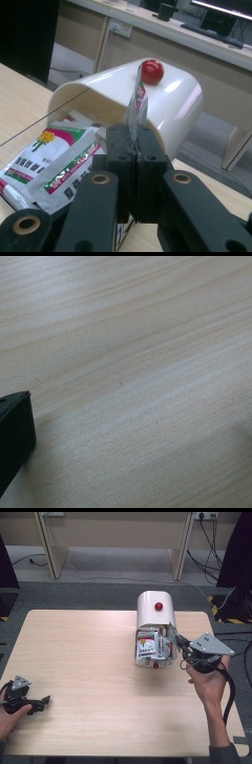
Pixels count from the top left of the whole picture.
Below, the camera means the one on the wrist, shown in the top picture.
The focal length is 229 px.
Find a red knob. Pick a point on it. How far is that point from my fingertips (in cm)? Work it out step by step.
Where the fingertips would meet: at (123, 139), depth: about 11.2 cm
Red knob: at (151, 70), depth: about 21.8 cm
Ahead = object depth - fingertip depth = 21.8 - 11.2 = 10.6 cm
Right of the fingertips: about 3.5 cm
Down from the fingertips: about -5.9 cm
Total distance = sqrt(ahead^2 + right^2 + down^2) = sqrt(10.6^2 + 3.5^2 + (-5.9)^2) = 12.6 cm
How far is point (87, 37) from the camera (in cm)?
169.5
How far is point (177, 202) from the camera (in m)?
0.061
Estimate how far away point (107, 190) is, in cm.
6.5
